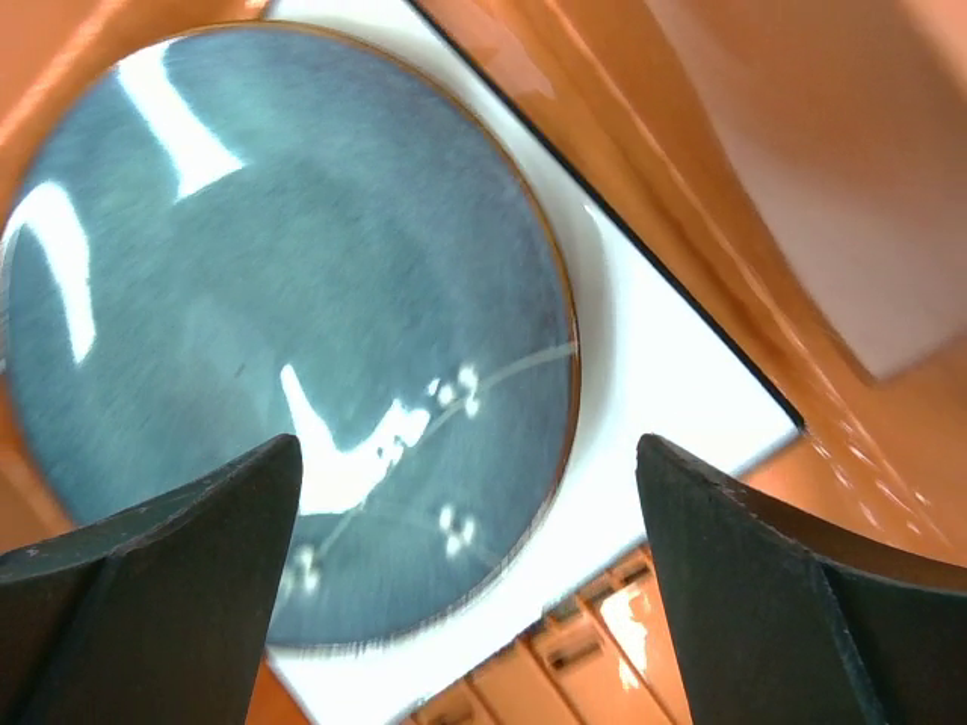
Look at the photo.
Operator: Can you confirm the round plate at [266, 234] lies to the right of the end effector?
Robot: no
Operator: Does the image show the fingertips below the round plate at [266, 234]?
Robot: yes
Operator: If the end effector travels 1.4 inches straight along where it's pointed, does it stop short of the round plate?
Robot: yes
